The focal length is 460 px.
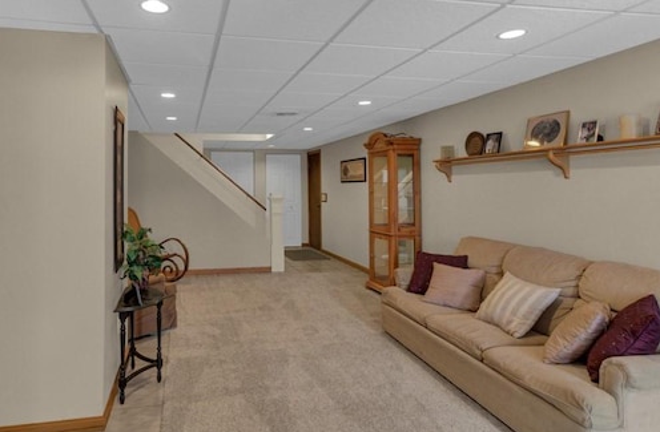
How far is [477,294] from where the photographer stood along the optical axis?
12.3 feet

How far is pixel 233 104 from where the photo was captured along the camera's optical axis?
4.59m

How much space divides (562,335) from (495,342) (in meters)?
0.45

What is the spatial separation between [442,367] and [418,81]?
2183 mm

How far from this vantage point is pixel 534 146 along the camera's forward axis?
360cm

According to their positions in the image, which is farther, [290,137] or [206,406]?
[290,137]

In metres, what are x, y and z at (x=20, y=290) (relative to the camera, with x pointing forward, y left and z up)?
(2.62, 1.71, -0.41)

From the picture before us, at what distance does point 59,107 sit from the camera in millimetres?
2611

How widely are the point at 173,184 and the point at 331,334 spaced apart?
4022 millimetres

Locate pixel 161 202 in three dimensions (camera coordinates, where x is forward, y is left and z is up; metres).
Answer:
(7.14, 2.57, 0.21)

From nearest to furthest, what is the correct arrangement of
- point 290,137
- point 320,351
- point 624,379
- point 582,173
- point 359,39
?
point 624,379 → point 359,39 → point 582,173 → point 320,351 → point 290,137

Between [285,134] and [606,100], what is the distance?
4.97 m

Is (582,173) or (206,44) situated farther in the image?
(582,173)

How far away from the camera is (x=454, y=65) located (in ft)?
10.4

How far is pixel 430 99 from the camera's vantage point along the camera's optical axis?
4392 mm

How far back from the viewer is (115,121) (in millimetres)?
3013

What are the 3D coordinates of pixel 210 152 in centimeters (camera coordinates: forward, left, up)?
(963, 248, 134)

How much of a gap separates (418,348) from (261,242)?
171 inches

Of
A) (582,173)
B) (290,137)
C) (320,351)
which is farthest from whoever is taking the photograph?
(290,137)

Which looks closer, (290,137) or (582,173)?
(582,173)

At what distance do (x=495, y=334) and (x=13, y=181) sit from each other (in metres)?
3.04

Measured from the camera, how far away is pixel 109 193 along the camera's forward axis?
2.87 metres

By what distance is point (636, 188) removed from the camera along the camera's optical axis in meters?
2.87
